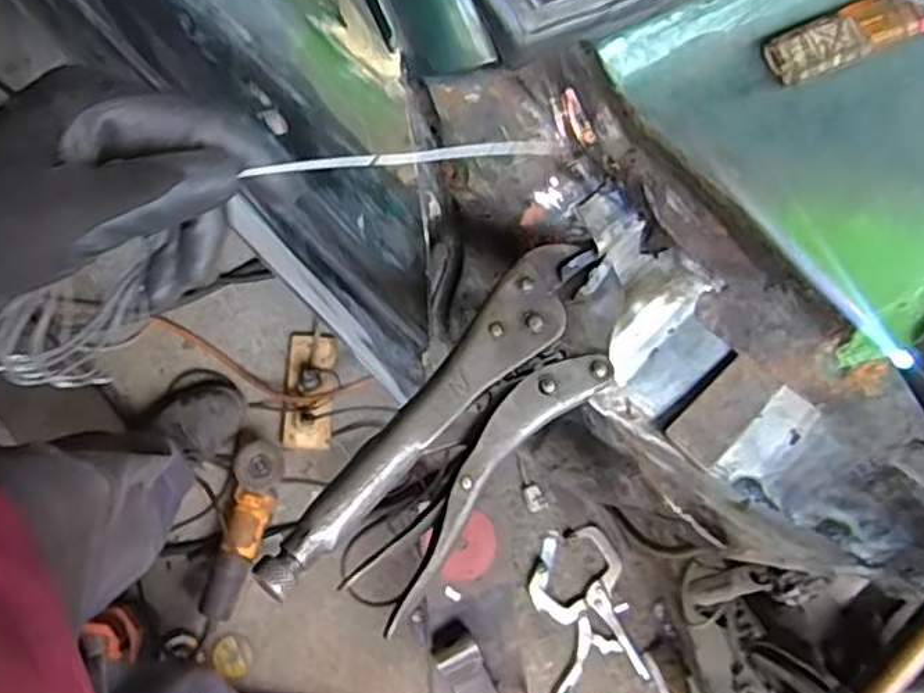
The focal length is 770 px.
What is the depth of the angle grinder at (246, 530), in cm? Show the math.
Edges: (262, 436), (215, 626)
Actual size ≈ 32.1 cm
Size in pixels = sqrt((262 - 215)^2 + (626 - 436)^2) = 196 px
Depth = focal length * actual size / size in pixels = 770 * 32.1 / 196 = 126.1 cm
